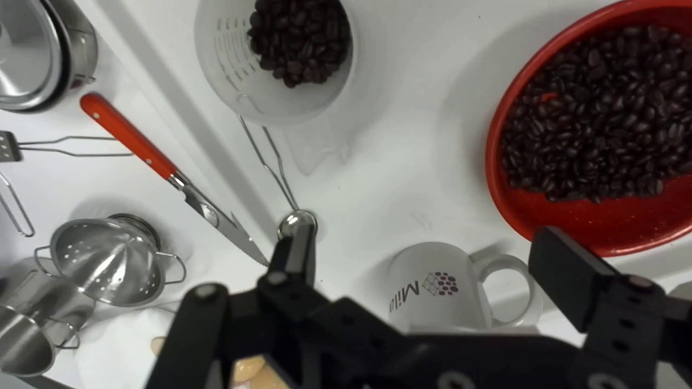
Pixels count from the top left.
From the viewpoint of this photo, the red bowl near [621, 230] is 0.278m away.
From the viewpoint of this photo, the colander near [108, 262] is 0.356m away.
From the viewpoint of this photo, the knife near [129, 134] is 0.318m away.
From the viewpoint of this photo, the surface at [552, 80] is 0.259m away.
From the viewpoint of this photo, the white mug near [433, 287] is 0.296m away.
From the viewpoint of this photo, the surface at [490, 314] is 0.287m away.
